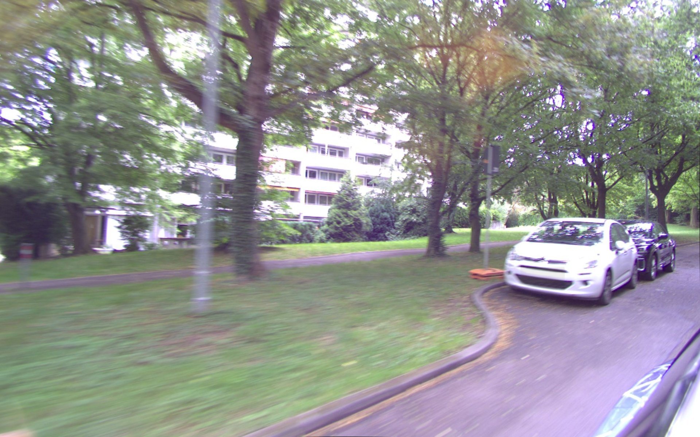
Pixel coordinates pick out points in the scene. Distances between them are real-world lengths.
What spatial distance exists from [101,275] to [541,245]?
10.9 meters

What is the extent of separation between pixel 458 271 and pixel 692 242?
66.5 ft

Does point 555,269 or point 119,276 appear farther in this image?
point 119,276

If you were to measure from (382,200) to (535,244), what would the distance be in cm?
2936

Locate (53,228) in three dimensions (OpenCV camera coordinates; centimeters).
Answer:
(-1530, 71, 1897)

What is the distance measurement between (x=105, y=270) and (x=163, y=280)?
385 centimetres

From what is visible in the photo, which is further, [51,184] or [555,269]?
[51,184]

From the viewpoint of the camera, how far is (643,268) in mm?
8830

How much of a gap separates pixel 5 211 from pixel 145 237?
9235 millimetres

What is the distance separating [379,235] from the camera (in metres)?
31.3

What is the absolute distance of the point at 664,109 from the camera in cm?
1423

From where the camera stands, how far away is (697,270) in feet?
34.4

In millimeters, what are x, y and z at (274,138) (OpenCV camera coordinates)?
(-3907, -4014, 19967)

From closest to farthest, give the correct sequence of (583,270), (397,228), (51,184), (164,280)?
(583,270) → (164,280) → (51,184) → (397,228)

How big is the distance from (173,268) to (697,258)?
740 inches

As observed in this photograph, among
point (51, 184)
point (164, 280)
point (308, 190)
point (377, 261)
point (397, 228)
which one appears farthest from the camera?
point (308, 190)

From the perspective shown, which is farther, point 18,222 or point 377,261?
point 18,222

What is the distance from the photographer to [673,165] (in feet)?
91.8

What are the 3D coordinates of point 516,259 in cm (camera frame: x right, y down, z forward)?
(325, 83, 688)

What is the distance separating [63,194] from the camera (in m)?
12.6

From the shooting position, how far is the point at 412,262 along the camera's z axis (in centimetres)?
1158

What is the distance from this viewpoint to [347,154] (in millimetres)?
41652

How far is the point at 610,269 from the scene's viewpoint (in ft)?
21.0
